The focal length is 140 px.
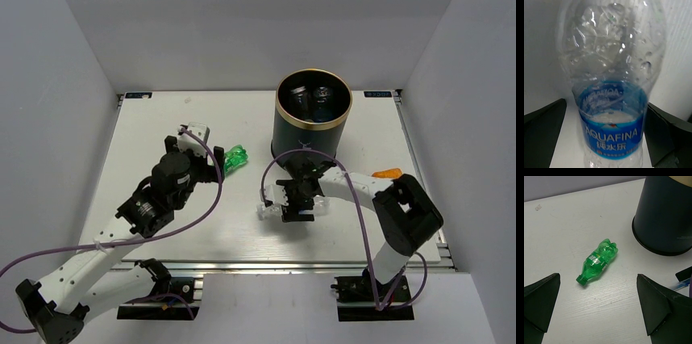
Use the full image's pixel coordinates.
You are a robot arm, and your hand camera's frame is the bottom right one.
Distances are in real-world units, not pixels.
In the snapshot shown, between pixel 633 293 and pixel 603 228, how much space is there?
10.08 inches

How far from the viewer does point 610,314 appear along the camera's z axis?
1.259 feet

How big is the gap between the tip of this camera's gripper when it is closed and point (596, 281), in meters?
0.282

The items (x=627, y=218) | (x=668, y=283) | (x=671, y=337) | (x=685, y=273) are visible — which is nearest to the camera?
(x=671, y=337)

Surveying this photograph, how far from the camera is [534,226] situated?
1.698ft

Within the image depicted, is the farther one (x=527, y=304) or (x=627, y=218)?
(x=627, y=218)

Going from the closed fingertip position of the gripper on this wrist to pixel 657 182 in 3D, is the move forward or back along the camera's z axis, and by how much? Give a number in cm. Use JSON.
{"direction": "forward", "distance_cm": 15.6}

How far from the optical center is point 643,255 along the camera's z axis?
46.8 cm

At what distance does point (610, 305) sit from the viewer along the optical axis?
39.4cm

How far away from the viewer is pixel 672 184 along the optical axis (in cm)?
27.9

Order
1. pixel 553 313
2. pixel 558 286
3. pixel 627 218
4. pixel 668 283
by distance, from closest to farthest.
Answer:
pixel 558 286
pixel 553 313
pixel 668 283
pixel 627 218

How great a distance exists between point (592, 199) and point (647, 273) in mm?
380

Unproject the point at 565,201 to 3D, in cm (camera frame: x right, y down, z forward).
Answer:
(-18.0, -24.8, 57.8)

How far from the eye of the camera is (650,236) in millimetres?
430

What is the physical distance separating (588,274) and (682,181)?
30.6cm

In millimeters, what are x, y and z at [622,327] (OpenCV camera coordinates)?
(40, 183, 370)

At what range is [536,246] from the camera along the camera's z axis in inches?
18.81

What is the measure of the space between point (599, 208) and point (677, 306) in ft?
1.806

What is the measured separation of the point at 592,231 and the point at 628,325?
0.333m

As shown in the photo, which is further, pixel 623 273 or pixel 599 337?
pixel 623 273

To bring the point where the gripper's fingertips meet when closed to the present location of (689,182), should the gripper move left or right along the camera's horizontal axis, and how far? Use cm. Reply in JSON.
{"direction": "right", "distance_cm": 16.2}

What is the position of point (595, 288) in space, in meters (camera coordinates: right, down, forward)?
(-0.039, 0.086, 0.416)

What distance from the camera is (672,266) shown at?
1.478 ft

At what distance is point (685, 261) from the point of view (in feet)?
1.506

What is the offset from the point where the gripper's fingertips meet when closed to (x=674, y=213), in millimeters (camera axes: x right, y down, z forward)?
(166, -126, 176)

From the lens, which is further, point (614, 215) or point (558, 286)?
point (614, 215)

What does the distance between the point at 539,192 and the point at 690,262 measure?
0.641 metres
